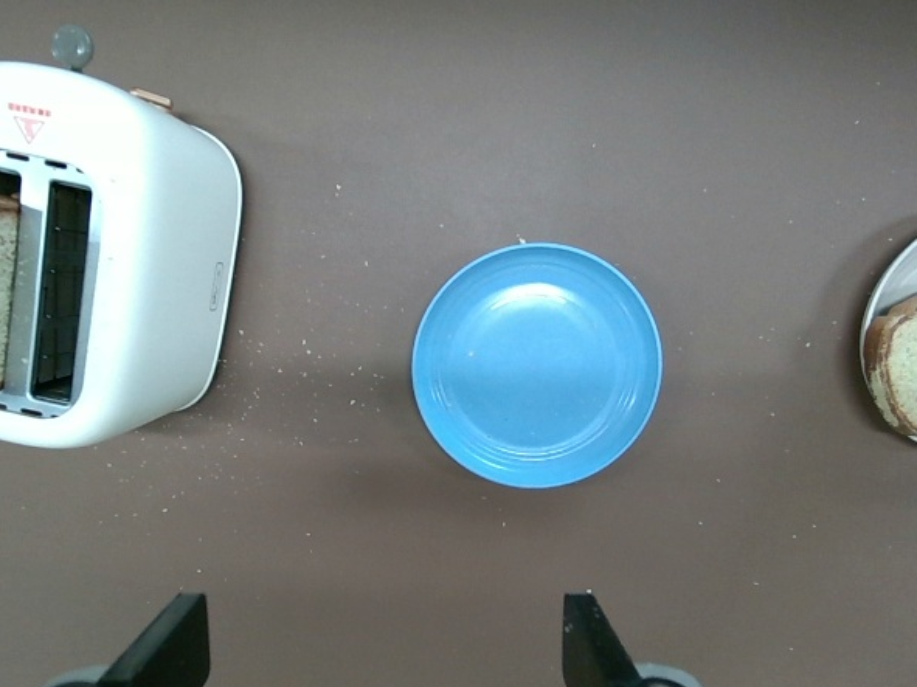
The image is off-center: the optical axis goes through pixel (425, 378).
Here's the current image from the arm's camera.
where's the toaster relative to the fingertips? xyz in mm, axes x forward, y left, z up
(171, 156, 168)
